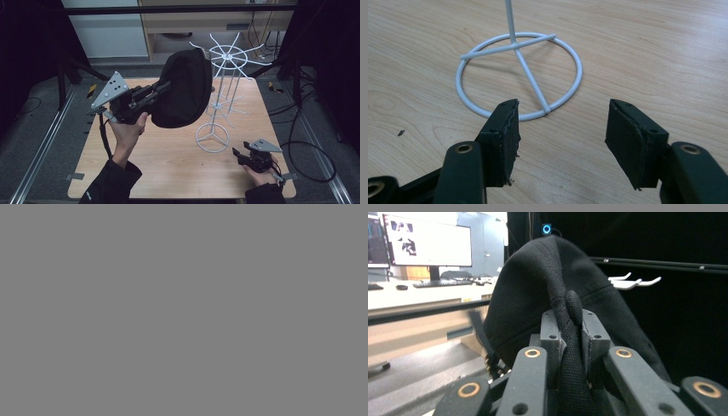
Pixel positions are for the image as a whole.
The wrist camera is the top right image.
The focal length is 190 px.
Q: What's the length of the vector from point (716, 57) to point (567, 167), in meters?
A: About 0.222 m, straight-line.
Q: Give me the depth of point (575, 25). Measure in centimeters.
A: Looks like 27.0 cm.
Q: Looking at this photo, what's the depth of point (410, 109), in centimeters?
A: 18.2 cm or so.
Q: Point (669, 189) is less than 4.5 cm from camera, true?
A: No.
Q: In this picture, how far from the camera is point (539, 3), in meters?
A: 0.312 m, roughly.
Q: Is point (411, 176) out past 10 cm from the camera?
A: Yes.
